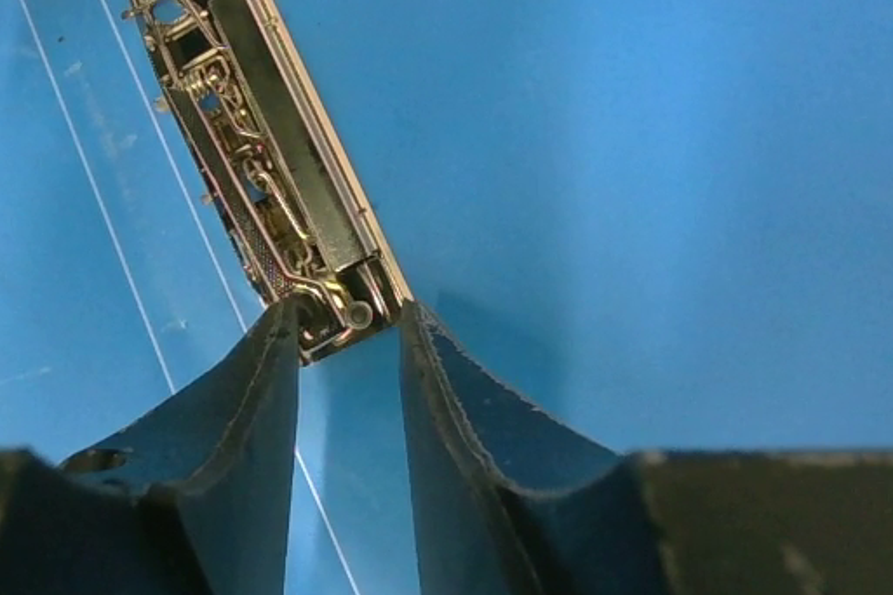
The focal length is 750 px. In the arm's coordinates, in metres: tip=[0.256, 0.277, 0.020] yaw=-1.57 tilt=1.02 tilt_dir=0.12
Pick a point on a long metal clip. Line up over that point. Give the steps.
Long metal clip: at (261, 143)
Going straight down, the gripper lands at: (363, 319)
Offset right in the image ≈ -0.023 m
Offset up in the image ≈ 0.039 m
Image right, in the arm's axes = (cos(yaw), sin(yaw)) = (cos(-1.57), sin(-1.57)) = (0.001, -1.000)
Image up, in the arm's axes = (-sin(yaw), cos(yaw)) = (1.000, 0.001)
Move = offset right × image right + offset up × image up = -0.023 × (0.001, -1.000) + 0.039 × (1.000, 0.001) = (0.039, 0.023) m
Goal = tip + move = (0.256, 0.277) + (0.039, 0.023) = (0.295, 0.300) m
Distance to move = √(0.039² + 0.023²) = 0.045 m
Lined up already (within 0.02 m)? 0.045 ≥ 0.02, so no
